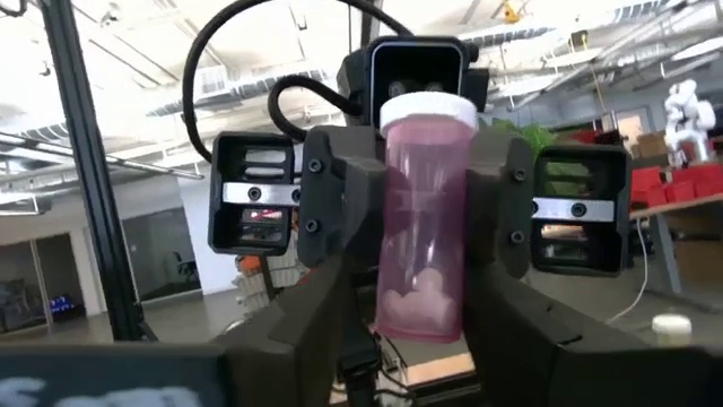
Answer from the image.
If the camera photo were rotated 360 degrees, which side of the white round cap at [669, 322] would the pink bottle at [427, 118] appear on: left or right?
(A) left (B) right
A
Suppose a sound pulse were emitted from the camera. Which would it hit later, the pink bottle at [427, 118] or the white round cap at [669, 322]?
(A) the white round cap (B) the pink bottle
A
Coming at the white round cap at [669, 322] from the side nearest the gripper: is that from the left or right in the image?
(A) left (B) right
A
